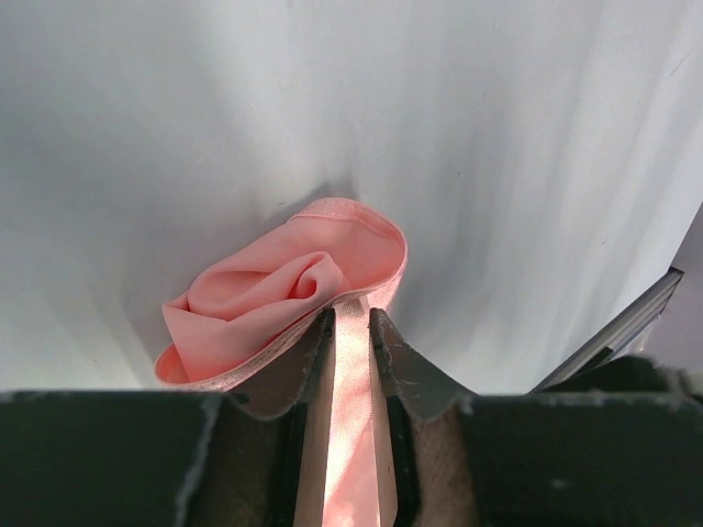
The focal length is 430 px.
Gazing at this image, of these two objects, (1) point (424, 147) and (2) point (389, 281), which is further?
(1) point (424, 147)

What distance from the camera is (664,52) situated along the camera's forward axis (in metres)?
0.268

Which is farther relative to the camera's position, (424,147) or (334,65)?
(424,147)

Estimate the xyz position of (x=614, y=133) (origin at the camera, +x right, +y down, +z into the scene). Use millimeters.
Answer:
(170, -88, 279)

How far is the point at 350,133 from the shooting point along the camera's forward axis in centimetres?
14.8

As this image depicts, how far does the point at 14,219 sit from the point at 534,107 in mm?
211

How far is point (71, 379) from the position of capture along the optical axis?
0.416 ft

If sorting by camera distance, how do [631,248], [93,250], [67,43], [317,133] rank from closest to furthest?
[67,43] → [93,250] → [317,133] → [631,248]

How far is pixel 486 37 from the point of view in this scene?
16.6cm

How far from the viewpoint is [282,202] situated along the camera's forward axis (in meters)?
0.144

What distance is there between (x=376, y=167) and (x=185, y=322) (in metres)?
0.088

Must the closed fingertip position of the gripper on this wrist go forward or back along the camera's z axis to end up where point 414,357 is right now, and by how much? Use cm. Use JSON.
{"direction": "back", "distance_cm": 4.9}

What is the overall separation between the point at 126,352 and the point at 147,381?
0.015m

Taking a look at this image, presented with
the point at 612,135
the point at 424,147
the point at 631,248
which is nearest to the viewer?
the point at 424,147

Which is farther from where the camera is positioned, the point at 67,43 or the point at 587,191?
the point at 587,191

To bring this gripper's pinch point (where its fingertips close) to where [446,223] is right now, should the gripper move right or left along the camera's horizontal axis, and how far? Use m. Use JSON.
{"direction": "right", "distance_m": 0.046}

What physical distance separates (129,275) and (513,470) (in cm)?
12.1

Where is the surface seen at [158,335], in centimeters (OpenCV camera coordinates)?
(-6.4, 2.2, 13.8)

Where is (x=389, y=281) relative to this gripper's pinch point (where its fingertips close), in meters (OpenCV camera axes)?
(0.013, -0.013, -0.005)

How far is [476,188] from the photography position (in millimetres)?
210

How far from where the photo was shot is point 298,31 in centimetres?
12.0

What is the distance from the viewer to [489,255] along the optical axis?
25.0 cm

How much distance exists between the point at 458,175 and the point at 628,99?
15.8cm

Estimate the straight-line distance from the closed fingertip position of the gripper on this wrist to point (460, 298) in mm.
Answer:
122

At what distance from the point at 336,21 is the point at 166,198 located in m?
0.072

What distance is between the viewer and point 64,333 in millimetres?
119

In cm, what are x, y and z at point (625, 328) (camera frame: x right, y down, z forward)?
(37.1, 8.5, 58.4)
